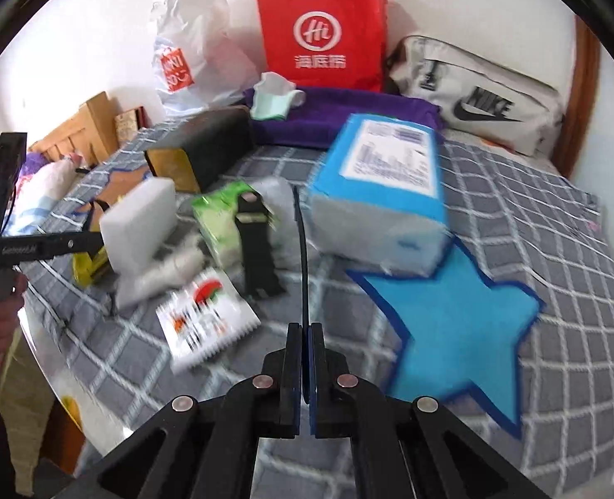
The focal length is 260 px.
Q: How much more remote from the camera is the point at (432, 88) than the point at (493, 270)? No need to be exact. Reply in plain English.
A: Just about 18 cm.
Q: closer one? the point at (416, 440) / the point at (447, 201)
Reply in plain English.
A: The point at (416, 440).
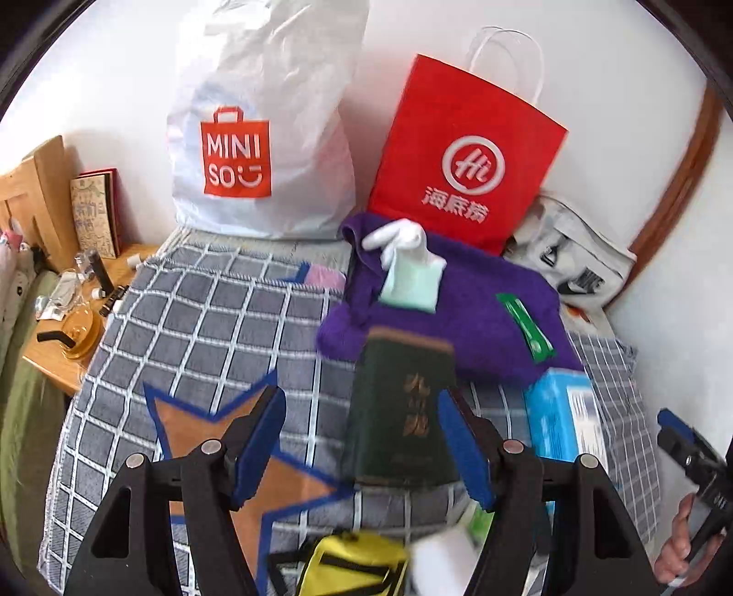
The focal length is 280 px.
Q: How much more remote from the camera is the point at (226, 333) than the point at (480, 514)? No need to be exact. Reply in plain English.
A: Just about 7 cm.
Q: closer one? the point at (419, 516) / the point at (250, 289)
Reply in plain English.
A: The point at (419, 516).
